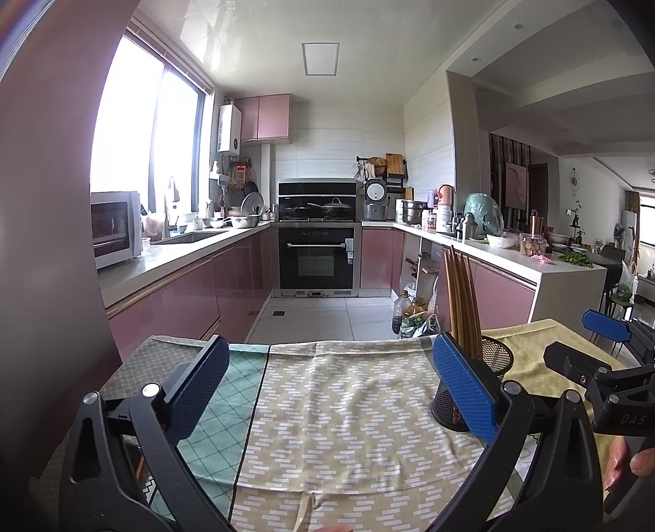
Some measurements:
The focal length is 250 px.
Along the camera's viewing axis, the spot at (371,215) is 8.7ft out.
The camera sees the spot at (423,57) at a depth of 4.9ft.
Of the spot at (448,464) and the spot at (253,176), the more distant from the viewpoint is the spot at (253,176).
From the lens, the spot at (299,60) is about 5.5ft away.
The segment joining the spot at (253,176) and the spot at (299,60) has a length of 5.0ft.
